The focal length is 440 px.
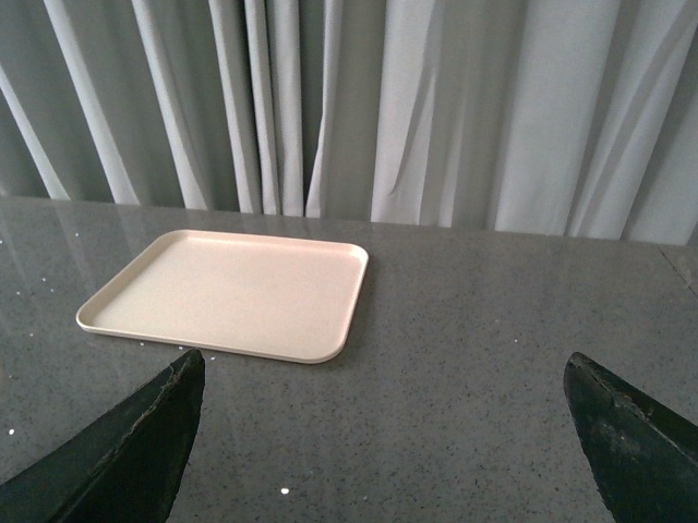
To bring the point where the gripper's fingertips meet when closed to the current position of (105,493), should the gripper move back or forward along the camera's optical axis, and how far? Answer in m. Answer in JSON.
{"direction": "back", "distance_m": 0.036}

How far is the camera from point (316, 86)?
601 mm

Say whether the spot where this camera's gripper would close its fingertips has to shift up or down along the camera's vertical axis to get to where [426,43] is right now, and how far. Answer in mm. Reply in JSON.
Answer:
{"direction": "up", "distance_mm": 285}

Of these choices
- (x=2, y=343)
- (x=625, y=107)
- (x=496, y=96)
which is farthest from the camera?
(x=496, y=96)

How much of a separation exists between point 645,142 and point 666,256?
173mm

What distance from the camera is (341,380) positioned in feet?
1.35

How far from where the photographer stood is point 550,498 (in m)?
0.31

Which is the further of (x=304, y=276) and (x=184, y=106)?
(x=184, y=106)

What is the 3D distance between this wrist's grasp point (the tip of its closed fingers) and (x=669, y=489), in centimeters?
5.6

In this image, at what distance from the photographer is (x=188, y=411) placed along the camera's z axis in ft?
0.29

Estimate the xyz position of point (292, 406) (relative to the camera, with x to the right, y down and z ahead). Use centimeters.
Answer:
(-5.0, 12.5, 38.7)

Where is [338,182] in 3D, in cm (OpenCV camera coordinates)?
(-1.7, -13.2, 68.3)

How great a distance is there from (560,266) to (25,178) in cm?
92.2

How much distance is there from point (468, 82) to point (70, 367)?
1.835ft

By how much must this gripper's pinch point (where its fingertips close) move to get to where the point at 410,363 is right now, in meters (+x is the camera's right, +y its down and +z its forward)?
(0.053, 0.074, 0.331)

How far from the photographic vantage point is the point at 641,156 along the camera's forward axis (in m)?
0.55

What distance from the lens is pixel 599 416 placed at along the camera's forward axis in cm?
8.7

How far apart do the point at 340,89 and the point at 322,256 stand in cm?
23.0

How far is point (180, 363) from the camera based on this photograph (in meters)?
0.09

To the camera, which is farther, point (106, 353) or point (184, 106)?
point (184, 106)

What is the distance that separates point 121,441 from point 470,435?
0.34 meters

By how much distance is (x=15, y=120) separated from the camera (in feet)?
2.34

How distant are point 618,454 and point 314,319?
0.41 metres

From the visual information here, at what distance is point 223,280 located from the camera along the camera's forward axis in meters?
0.55

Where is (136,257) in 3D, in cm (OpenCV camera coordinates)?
(-28.3, -1.2, 57.7)

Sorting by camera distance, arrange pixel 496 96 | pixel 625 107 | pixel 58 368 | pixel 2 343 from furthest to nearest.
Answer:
pixel 496 96 > pixel 625 107 > pixel 2 343 > pixel 58 368

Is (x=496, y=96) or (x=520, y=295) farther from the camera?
(x=496, y=96)
